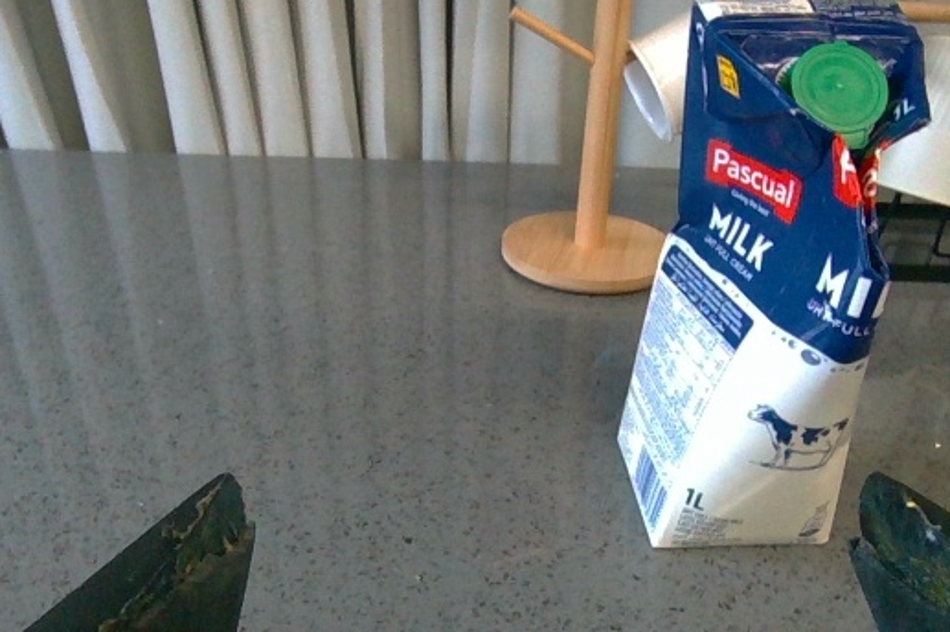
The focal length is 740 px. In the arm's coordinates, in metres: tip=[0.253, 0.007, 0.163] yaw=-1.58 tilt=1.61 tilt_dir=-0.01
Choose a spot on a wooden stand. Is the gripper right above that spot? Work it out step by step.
Wooden stand: at (587, 250)
Where the gripper would land: below the image
Gap right in the image ≈ 0.077 m
Gap up in the image ≈ 0.418 m
Image right, in the arm's axes = (cos(yaw), sin(yaw)) = (cos(-1.58), sin(-1.58)) = (-0.009, -1.000)
Image up, in the arm's axes = (-sin(yaw), cos(yaw)) = (1.000, -0.009)
Move = gap right * image right + gap up * image up = 0.077 * (-0.009, -1.000) + 0.418 * (1.000, -0.009) = (0.417, -0.081) m
Target = tip + move = (0.253, 0.007) + (0.417, -0.081) = (0.670, -0.074) m
Distance to move = sqrt(0.417^2 + (-0.081)^2) = 0.425 m
Lined up (within 0.02 m)? 0.425 >= 0.02, so no
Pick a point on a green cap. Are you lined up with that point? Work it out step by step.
Green cap: at (835, 81)
Where the gripper would land: below the image
Gap right in the image ≈ 0.101 m
Gap up in the image ≈ 0.152 m
Image right, in the arm's axes = (cos(yaw), sin(yaw)) = (cos(-1.58), sin(-1.58)) = (-0.009, -1.000)
Image up, in the arm's axes = (-sin(yaw), cos(yaw)) = (1.000, -0.009)
Move = gap right * image right + gap up * image up = 0.101 * (-0.009, -1.000) + 0.152 * (1.000, -0.009) = (0.151, -0.102) m
Target = tip + move = (0.253, 0.007) + (0.151, -0.102) = (0.404, -0.095) m
Distance to move = sqrt(0.151^2 + (-0.102)^2) = 0.182 m
Lined up (within 0.02 m)? 0.182 >= 0.02, so no
